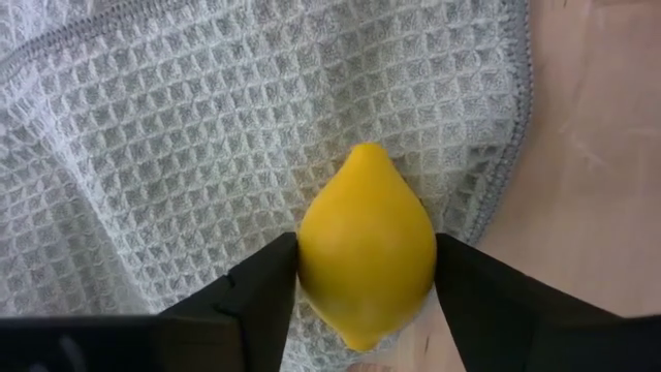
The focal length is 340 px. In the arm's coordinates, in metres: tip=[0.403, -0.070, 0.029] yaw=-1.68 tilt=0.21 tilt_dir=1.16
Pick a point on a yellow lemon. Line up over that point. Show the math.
Yellow lemon: pixel (367, 253)
Where the gripper would land: (364, 247)
Error right in the image: about 0.003 m
Error up in the image: about 0.008 m
Image right, in the arm's axes = (cos(yaw), sin(yaw)) = (cos(-1.68), sin(-1.68)) = (-0.109, -0.994)
Image up, in the arm's axes = (-sin(yaw), cos(yaw)) = (0.994, -0.109)
Move = error right * image right + error up * image up = 0.003 * (-0.109, -0.994) + 0.008 * (0.994, -0.109) = (0.008, -0.004) m
Target = tip + move = (0.403, -0.070) + (0.008, -0.004) = (0.411, -0.074) m
Distance to move = sqrt(0.008^2 + (-0.004)^2) = 0.009 m
Lined up to begin with (within 0.02 m)? 0.009 < 0.02, so yes
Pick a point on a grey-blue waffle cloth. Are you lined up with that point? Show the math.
Grey-blue waffle cloth: pixel (208, 155)
Where the gripper would land: (364, 247)
Error right in the image: about -0.057 m
Error up in the image: about 0.027 m
Image right, in the arm's axes = (cos(yaw), sin(yaw)) = (cos(-1.68), sin(-1.68)) = (-0.109, -0.994)
Image up, in the arm's axes = (-sin(yaw), cos(yaw)) = (0.994, -0.109)
Move = error right * image right + error up * image up = -0.057 * (-0.109, -0.994) + 0.027 * (0.994, -0.109) = (0.033, 0.054) m
Target = tip + move = (0.403, -0.070) + (0.033, 0.054) = (0.436, -0.016) m
Distance to move = sqrt(0.033^2 + 0.054^2) = 0.063 m
Lined up (within 0.02 m)? 0.063 >= 0.02, so no
